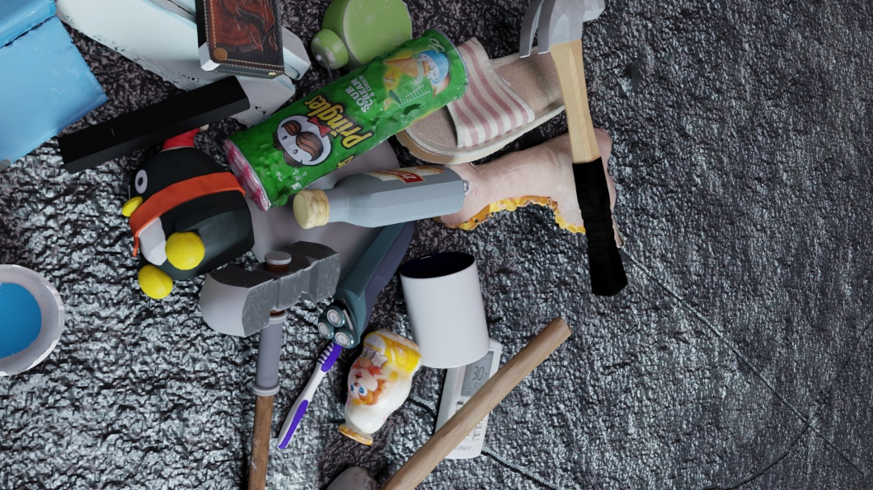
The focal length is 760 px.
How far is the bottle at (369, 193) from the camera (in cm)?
71.1
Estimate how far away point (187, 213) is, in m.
0.57
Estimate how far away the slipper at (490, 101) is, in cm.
79.2
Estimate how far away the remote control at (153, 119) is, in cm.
60.6
